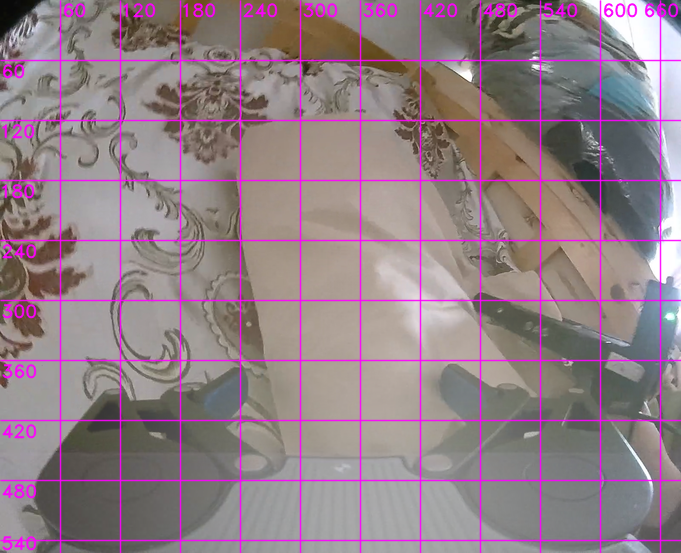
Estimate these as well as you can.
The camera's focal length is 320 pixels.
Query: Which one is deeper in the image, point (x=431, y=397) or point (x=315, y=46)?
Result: point (x=315, y=46)
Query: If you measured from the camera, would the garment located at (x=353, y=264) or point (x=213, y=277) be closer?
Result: garment located at (x=353, y=264)
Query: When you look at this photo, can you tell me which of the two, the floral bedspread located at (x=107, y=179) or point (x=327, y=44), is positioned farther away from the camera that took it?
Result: point (x=327, y=44)
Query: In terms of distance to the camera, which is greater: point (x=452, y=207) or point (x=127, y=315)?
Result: point (x=452, y=207)
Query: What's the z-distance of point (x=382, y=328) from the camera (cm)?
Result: 14.6
